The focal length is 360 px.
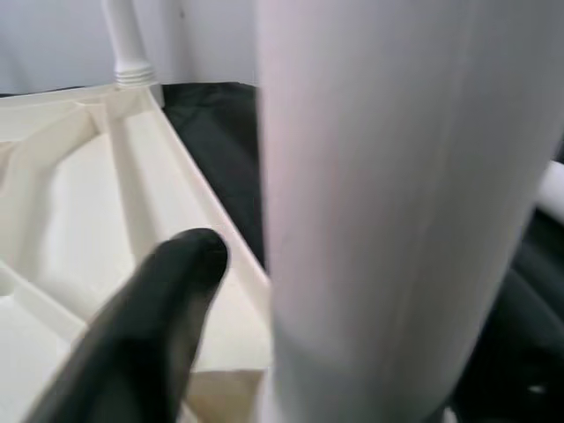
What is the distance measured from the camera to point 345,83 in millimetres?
50

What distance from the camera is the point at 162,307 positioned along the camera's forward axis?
6.4 centimetres

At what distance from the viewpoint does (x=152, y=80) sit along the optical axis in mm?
498

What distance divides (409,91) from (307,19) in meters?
0.017

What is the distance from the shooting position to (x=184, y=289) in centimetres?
7.0

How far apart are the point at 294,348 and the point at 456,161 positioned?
0.144 feet

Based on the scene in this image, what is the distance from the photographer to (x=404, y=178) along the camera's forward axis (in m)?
0.053

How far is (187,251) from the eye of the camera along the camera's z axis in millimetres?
79

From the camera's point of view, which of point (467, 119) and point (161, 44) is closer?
point (467, 119)

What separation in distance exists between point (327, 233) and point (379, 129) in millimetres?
19

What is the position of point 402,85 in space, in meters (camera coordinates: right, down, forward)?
(0.016, -0.017, 0.048)

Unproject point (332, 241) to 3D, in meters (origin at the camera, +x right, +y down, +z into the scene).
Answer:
(0.009, 0.006, 0.060)

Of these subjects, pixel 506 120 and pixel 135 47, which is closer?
pixel 506 120

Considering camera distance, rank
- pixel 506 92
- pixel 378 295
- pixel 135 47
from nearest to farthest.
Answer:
pixel 506 92, pixel 378 295, pixel 135 47

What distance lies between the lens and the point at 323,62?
0.050m

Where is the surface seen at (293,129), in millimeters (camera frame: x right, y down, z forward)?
(2, -12, 55)

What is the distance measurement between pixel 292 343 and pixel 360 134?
0.041 m

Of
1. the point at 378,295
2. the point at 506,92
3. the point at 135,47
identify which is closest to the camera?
the point at 506,92

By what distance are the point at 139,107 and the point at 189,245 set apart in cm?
46.1

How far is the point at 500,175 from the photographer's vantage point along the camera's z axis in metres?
0.047

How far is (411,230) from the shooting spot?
5.6 cm
